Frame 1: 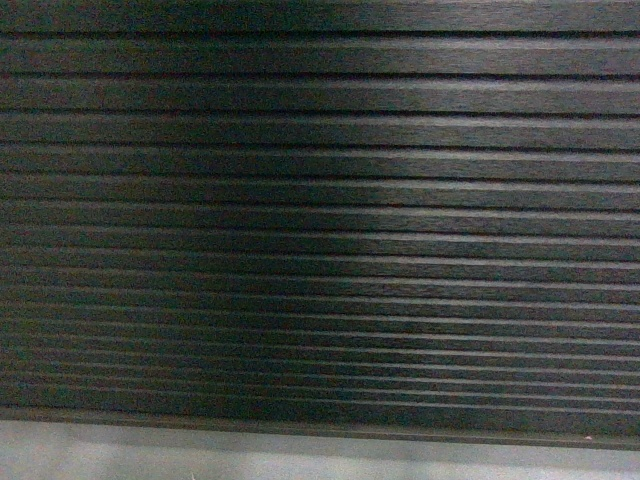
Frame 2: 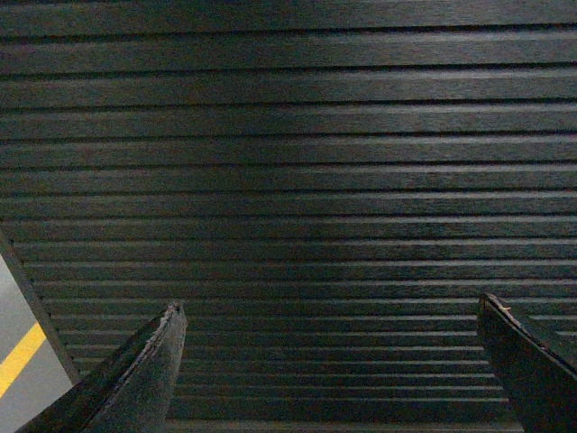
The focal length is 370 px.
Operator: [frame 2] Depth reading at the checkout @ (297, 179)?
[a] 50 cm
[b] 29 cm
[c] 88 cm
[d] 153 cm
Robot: [b]
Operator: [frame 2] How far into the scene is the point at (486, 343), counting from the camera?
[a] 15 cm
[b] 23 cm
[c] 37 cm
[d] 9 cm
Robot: [d]
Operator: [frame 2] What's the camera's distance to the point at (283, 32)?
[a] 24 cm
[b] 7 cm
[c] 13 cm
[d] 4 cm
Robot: [a]
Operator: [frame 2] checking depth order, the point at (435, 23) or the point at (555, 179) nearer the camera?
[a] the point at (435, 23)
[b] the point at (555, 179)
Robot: [a]
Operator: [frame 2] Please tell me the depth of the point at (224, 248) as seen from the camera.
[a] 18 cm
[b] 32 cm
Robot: [b]
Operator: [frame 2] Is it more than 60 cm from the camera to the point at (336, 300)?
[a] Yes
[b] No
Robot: [b]
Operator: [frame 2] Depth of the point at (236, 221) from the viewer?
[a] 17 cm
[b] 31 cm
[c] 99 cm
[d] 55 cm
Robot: [b]
